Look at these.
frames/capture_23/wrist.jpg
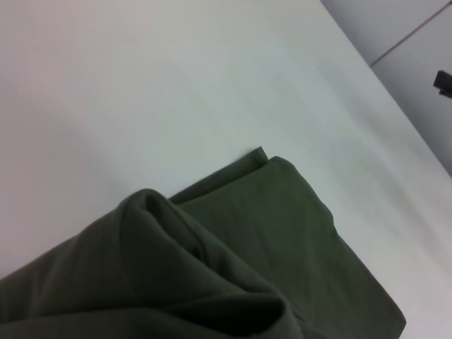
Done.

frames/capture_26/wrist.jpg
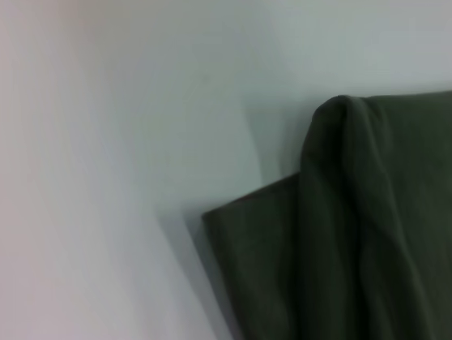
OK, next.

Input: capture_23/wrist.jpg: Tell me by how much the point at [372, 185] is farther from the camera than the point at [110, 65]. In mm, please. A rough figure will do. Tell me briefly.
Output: 190mm farther.
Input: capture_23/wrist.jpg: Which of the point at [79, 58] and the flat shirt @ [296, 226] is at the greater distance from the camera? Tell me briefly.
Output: The flat shirt @ [296, 226].
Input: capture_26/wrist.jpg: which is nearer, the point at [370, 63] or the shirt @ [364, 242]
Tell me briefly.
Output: It looks like the shirt @ [364, 242] is nearer.
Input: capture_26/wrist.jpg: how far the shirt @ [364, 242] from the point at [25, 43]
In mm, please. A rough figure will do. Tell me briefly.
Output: Roughly 165mm.
